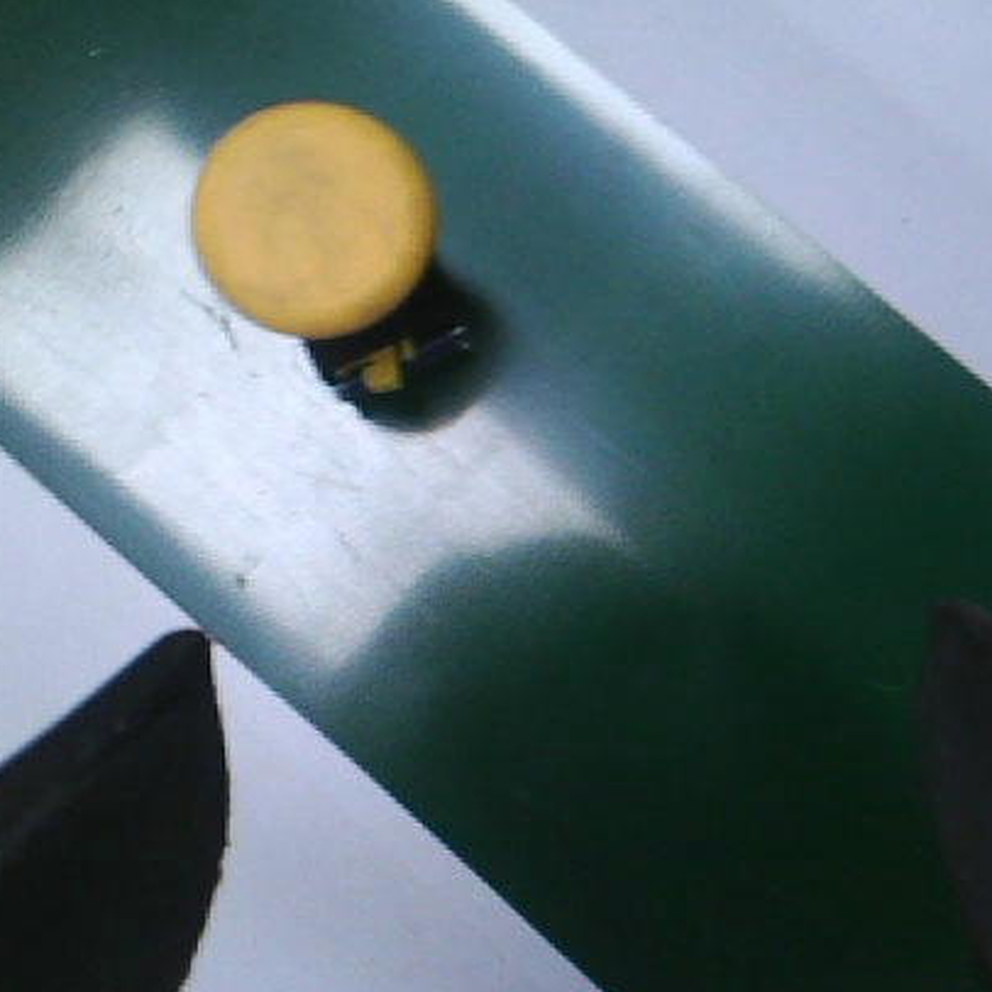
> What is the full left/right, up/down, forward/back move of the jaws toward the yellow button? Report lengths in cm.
left 4.1 / up 2.9 / forward 8.4
